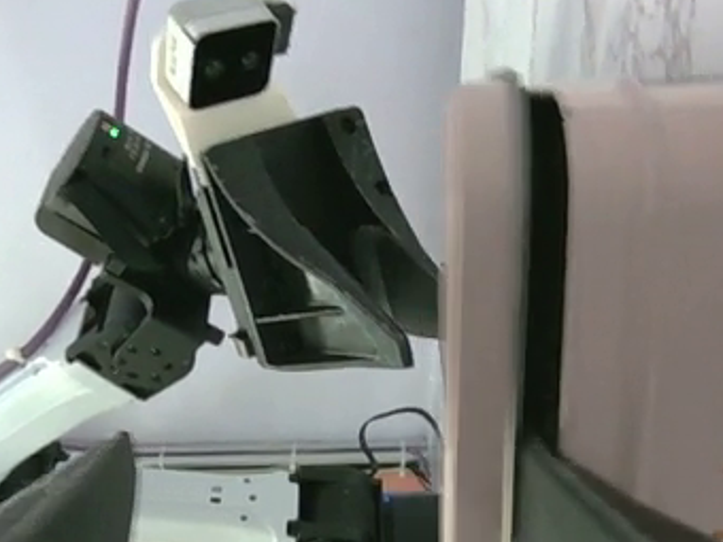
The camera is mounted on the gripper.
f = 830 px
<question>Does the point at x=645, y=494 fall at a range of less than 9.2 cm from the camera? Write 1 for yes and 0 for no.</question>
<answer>0</answer>
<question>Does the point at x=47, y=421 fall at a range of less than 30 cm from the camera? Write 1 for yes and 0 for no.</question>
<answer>0</answer>
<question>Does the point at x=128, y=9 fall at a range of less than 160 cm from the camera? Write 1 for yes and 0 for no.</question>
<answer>1</answer>
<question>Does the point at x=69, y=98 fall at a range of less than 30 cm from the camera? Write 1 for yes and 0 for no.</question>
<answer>0</answer>
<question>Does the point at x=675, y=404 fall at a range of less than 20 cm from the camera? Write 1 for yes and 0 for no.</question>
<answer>1</answer>
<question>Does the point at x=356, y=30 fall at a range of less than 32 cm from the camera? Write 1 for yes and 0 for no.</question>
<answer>0</answer>
